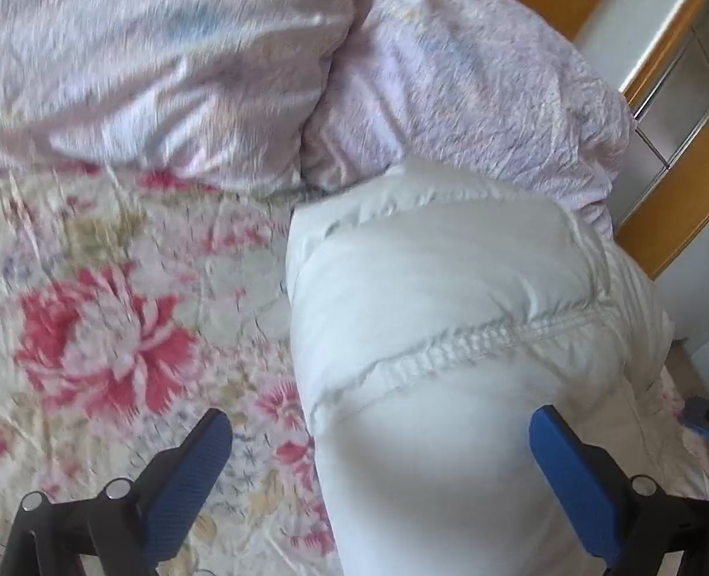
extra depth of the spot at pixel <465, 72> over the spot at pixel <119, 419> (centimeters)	17.0
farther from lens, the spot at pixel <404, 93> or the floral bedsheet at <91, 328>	spot at pixel <404, 93>
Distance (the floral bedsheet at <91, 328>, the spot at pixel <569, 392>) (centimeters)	25.2
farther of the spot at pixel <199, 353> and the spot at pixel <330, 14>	spot at pixel <330, 14>
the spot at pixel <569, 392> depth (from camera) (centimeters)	11.5
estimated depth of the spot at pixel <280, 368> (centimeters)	21.3
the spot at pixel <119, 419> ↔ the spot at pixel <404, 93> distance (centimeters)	36.7
